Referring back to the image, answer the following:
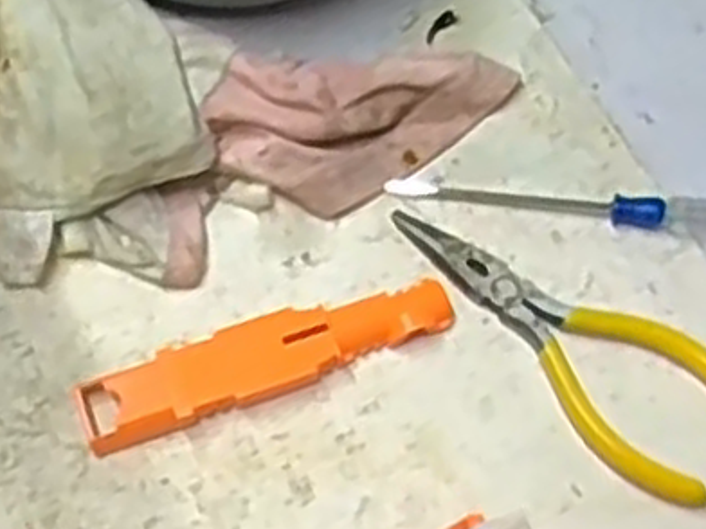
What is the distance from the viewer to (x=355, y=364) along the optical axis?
1.279ft

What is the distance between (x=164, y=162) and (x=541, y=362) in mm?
135

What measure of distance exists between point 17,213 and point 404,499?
152 millimetres

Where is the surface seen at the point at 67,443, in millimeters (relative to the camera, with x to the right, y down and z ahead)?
(-87, 55, 376)

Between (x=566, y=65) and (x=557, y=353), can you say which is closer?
(x=557, y=353)

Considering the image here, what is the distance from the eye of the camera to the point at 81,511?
36.8 cm

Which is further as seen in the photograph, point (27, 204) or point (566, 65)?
point (566, 65)

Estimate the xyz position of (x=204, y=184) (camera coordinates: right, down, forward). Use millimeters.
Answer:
(-49, -27, 410)

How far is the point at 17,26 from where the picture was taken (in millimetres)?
408

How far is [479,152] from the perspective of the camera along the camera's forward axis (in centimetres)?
42.1

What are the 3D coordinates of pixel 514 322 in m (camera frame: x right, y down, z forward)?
(0.051, 0.019, 0.394)

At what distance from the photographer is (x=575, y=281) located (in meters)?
0.405

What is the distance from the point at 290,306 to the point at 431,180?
0.065 meters

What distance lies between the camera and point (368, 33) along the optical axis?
44.0cm

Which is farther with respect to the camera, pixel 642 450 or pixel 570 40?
pixel 570 40

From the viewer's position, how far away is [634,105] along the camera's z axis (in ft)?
1.413

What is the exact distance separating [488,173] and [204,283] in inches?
4.04

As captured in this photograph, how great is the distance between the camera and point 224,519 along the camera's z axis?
1.210 feet

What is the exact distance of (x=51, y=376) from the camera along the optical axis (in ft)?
1.258

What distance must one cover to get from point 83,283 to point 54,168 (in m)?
0.038

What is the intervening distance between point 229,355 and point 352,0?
14.3 centimetres
